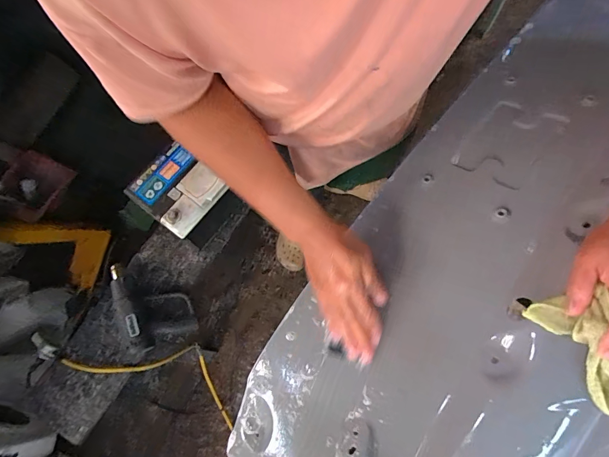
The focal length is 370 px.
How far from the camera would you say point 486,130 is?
1.897ft

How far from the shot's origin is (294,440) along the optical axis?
1.621 ft

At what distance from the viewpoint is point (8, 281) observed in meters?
1.368

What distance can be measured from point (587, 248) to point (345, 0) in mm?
350

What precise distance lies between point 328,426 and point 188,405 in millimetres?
990

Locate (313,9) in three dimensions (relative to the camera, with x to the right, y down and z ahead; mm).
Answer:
(6, -152, 257)

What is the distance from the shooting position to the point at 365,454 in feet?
1.453

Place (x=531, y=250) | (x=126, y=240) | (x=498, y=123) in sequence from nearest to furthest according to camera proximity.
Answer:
1. (x=531, y=250)
2. (x=498, y=123)
3. (x=126, y=240)

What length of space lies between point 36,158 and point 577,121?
1799 mm

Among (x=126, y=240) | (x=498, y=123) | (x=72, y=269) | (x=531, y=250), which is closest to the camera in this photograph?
(x=531, y=250)

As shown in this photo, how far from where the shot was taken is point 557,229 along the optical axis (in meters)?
0.460

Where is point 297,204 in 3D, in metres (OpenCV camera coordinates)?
(-0.009, -0.030, 0.468)

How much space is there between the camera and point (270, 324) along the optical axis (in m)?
1.398

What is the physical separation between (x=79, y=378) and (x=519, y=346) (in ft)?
3.194

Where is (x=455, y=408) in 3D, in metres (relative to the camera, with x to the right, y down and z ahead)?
(0.170, 0.203, 0.418)

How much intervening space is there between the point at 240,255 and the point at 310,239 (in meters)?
1.004

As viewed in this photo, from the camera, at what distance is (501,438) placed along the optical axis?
390 mm

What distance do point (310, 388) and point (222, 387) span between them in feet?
3.009

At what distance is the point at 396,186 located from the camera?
58.2 cm

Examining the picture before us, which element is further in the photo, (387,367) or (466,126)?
(466,126)

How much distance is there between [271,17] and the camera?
253mm

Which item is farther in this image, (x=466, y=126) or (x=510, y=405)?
(x=466, y=126)

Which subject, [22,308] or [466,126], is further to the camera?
[22,308]
